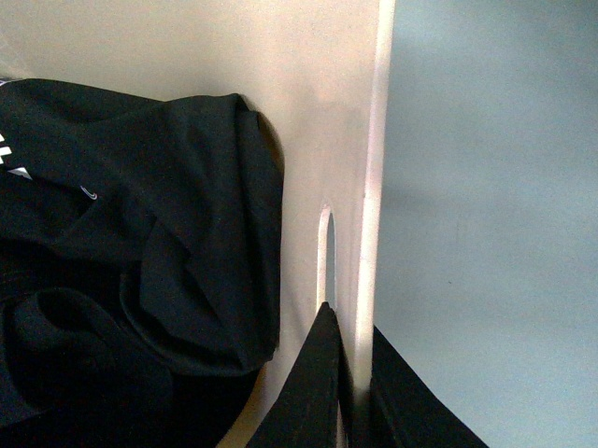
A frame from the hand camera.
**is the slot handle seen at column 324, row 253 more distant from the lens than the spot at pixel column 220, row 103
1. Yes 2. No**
2.

